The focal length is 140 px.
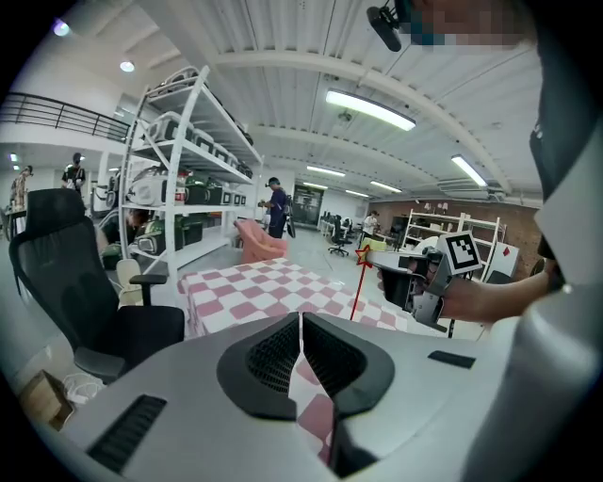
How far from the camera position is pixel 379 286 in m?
0.258

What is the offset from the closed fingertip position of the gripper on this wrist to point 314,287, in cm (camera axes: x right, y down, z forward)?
(5.8, 16.4, 55.8)

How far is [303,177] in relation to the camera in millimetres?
4984

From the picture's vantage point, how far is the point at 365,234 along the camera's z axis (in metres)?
4.298

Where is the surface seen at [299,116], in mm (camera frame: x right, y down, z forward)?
(-27, -2414, 2188)

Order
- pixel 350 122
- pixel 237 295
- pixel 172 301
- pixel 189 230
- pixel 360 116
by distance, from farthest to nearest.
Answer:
pixel 350 122 → pixel 360 116 → pixel 189 230 → pixel 172 301 → pixel 237 295

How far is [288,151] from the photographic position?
3.896 meters

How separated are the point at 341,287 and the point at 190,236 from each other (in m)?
1.325

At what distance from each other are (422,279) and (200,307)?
1.916 feet

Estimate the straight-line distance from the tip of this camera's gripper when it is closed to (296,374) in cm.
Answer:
30.6

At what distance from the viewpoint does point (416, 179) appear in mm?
3474

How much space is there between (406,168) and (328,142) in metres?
2.166

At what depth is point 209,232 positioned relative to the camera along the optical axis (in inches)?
68.50

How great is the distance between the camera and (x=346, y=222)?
5.341 meters

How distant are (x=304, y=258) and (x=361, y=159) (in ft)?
10.329

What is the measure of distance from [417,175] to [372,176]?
5.818ft

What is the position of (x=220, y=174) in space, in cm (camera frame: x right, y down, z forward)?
(-105.1, -90.2, 163.6)

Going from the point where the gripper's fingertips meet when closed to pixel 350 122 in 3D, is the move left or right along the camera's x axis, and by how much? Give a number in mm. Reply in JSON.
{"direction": "right", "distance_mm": 918}

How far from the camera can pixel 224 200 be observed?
64.15 inches

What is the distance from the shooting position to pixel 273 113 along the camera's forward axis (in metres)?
2.171

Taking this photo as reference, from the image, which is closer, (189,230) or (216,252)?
(189,230)

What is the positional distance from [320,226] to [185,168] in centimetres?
466.9

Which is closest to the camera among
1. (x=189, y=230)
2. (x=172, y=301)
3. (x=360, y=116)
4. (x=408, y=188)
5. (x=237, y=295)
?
(x=237, y=295)

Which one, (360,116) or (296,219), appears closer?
(360,116)

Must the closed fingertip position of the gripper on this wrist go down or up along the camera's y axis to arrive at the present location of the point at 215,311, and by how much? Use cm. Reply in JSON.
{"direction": "down", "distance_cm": 16.6}

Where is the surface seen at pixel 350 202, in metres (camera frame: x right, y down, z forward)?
(1.946, -1.543, 5.230)

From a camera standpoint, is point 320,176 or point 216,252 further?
point 320,176
